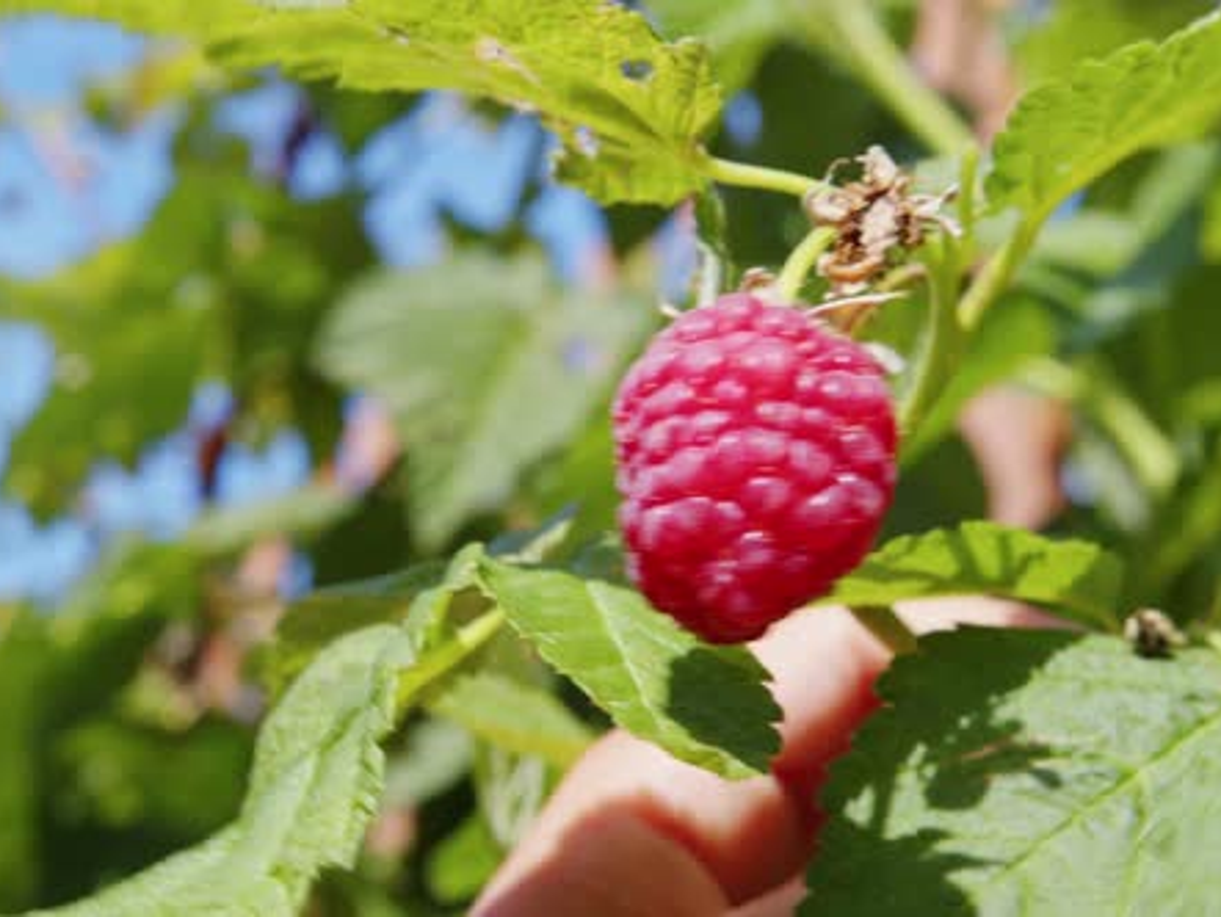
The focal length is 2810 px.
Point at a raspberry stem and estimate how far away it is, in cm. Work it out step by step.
Position in the image: (932, 343)
Endpoints: (904, 440), (954, 252)
Span in the image = √((954 − 904)² + (440 − 252)²) = 195 px
Actual span ≈ 1.4 cm
Distance from the camera = focal length × actual span ÷ span in the image = 2810 × 1.4 ÷ 195 = 20.2 cm
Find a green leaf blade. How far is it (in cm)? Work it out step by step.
Position in the image: (479, 374)
Endpoints: (335, 379), (650, 324)
Span in the image = √((650 − 335)² + (379 − 324)²) = 320 px
Actual span ≈ 4.0 cm
Distance from the camera = focal length × actual span ÷ span in the image = 2810 × 4.0 ÷ 320 = 35.1 cm
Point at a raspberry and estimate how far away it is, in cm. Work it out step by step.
Position in the image: (750, 465)
Endpoints: (716, 642), (780, 307)
Span in the image = √((780 − 716)² + (642 − 307)²) = 341 px
Actual span ≈ 2.1 cm
Distance from the camera = focal length × actual span ÷ span in the image = 2810 × 2.1 ÷ 341 = 17.3 cm
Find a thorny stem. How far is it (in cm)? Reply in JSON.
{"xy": [758, 178], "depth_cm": 19.1}
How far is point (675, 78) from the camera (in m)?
0.19
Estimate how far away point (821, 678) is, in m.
0.22
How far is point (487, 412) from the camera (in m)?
0.35
